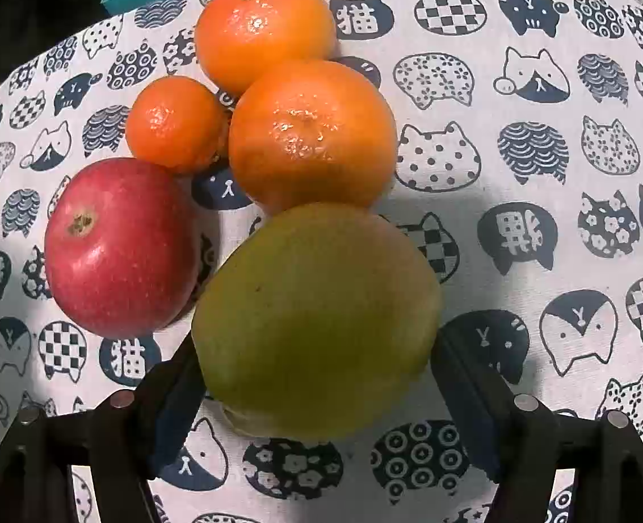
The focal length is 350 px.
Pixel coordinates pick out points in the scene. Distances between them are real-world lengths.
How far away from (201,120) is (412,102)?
10.0 centimetres

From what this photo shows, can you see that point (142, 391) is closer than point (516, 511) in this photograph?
No

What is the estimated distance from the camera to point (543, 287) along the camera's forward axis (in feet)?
0.420

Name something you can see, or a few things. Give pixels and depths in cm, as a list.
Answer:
- green fruit (317, 322): 8.0 cm

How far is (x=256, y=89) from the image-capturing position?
113 millimetres

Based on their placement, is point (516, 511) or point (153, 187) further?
point (153, 187)

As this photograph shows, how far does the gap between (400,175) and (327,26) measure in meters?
0.075

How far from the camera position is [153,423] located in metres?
0.069

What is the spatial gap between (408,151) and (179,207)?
10.2 cm

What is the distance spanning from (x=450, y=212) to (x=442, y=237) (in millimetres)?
12

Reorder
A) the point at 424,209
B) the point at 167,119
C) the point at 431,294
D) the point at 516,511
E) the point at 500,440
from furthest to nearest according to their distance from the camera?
1. the point at 424,209
2. the point at 167,119
3. the point at 431,294
4. the point at 500,440
5. the point at 516,511

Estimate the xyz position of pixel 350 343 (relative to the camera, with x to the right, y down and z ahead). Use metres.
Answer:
(0.007, 0.019, 0.080)

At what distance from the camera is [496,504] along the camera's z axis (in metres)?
0.048

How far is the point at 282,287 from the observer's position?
0.082 meters

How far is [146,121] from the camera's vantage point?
0.125 metres

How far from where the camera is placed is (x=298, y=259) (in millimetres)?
84

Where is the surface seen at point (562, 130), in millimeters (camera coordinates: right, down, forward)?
(124, -65, 139)

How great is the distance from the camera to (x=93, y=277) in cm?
10.0
